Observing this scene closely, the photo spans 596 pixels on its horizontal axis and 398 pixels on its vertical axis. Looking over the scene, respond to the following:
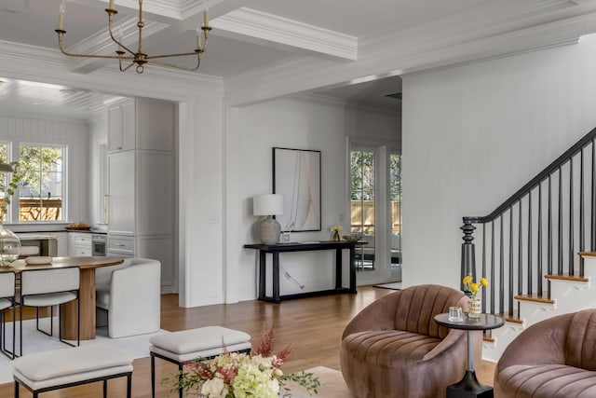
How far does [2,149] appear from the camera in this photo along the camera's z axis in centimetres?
995

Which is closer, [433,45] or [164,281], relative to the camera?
[433,45]

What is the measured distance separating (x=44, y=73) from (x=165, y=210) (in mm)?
2861

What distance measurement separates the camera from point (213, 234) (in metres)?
7.79

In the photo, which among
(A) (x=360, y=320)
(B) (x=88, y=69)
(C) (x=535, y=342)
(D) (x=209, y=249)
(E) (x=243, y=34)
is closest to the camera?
(C) (x=535, y=342)

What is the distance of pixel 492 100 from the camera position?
5664 mm

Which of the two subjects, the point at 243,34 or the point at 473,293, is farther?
the point at 243,34

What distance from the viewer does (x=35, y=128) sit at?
33.7 feet

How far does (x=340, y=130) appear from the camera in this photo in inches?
361

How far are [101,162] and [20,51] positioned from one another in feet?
14.4

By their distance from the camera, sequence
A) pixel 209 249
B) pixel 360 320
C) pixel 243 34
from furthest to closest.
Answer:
1. pixel 209 249
2. pixel 243 34
3. pixel 360 320

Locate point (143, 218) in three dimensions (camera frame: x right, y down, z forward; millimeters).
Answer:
(-2134, 271, 8422)

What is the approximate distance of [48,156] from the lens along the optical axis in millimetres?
10477

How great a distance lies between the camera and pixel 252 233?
8234 millimetres

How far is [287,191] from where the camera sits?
854 centimetres

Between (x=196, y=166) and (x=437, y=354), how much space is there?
15.4 ft

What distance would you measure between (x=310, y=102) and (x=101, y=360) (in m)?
6.09

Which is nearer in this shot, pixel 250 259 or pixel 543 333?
pixel 543 333

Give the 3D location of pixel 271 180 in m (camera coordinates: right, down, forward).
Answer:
(-0.37, -0.26, 8.41)

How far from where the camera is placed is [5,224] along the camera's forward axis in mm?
9766

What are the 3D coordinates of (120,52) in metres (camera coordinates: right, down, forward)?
(-0.98, -0.81, 3.36)

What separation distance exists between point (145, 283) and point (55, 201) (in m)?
5.31

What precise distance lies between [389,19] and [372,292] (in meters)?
4.64
